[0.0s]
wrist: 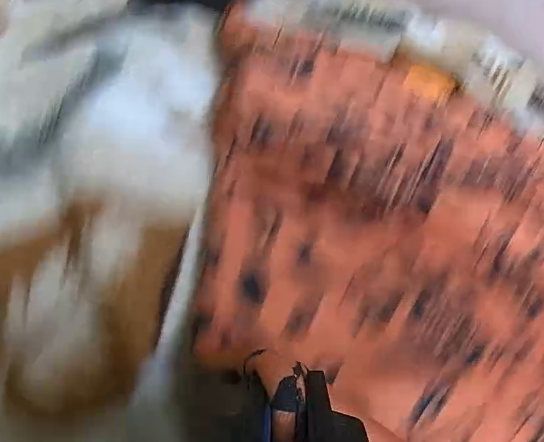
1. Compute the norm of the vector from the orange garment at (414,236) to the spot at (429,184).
4.7 centimetres
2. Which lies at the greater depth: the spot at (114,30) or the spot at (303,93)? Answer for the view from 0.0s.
the spot at (303,93)
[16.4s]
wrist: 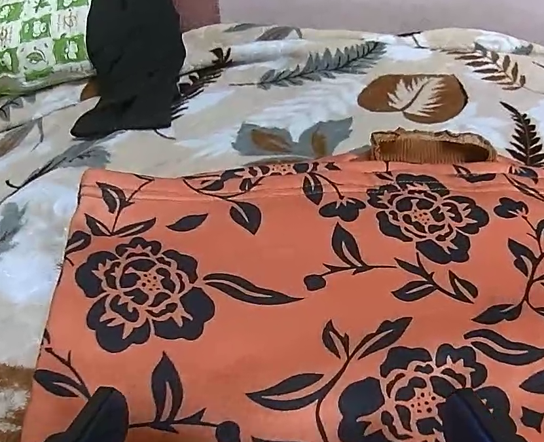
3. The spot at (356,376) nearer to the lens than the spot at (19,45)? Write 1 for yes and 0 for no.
1
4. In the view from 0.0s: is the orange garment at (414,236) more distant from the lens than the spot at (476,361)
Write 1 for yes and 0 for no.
1
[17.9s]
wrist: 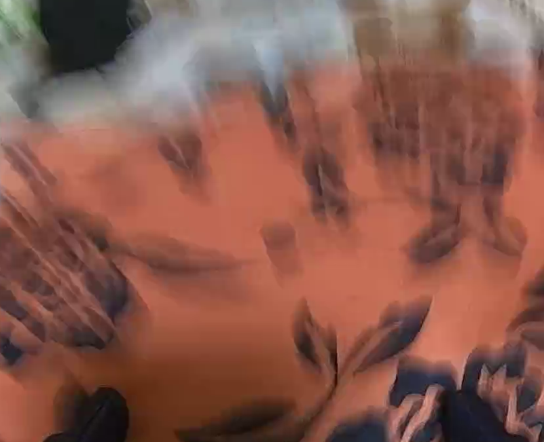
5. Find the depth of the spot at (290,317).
11.2 centimetres
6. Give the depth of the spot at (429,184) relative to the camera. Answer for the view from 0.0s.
29.1 centimetres
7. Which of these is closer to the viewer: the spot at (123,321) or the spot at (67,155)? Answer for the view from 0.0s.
the spot at (123,321)
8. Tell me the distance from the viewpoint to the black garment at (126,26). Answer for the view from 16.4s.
44.7 centimetres
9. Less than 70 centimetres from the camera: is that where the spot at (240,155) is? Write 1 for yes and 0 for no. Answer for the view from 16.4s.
1
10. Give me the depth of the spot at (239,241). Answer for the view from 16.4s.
23.0 centimetres
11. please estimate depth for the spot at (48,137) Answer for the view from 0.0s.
21.7 centimetres
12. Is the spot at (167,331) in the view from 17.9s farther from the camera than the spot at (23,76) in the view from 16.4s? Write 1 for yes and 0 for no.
0
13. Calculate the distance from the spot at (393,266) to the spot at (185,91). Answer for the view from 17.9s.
21.2 centimetres
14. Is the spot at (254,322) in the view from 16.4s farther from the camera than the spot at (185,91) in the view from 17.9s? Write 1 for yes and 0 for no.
0
